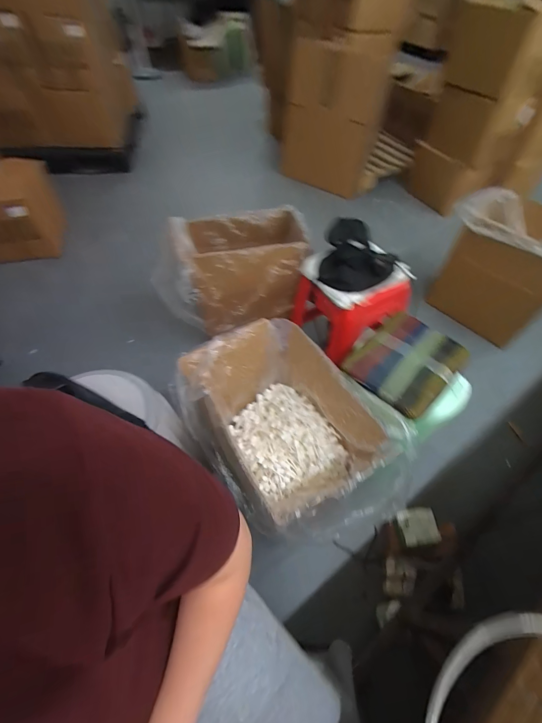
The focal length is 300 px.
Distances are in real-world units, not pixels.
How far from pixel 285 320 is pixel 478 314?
1.29m

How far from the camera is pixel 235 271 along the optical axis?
46.17 inches

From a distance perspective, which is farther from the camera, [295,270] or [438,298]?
[438,298]

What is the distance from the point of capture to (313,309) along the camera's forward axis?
1357 mm

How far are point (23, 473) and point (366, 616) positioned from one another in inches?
39.89

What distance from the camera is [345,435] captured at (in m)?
0.82

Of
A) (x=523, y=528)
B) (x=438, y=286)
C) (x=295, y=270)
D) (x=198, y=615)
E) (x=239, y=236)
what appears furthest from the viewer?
(x=438, y=286)

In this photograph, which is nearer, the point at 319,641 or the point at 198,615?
the point at 198,615

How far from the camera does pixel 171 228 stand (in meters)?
1.31

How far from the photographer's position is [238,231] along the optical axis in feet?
4.39

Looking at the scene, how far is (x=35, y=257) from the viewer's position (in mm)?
1871

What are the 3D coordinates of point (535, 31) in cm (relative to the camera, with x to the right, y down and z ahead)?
(134.3, -164.2, 161.4)

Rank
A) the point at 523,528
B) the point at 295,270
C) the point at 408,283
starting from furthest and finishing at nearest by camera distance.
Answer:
the point at 295,270
the point at 408,283
the point at 523,528

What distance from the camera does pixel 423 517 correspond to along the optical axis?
892 mm

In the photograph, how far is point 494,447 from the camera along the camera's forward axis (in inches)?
46.50

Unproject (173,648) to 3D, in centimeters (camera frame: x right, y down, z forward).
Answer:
(-10.3, 30.9, 30.3)

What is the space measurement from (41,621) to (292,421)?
84.6 centimetres

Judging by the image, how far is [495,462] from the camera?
114.6 centimetres

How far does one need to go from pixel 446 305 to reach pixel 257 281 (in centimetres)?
117.2

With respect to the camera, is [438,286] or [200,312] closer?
[200,312]

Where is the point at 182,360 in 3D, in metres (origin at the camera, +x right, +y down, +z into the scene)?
(-0.233, 0.003, 0.849)

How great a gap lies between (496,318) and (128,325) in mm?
2122

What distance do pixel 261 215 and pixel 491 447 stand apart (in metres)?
1.37
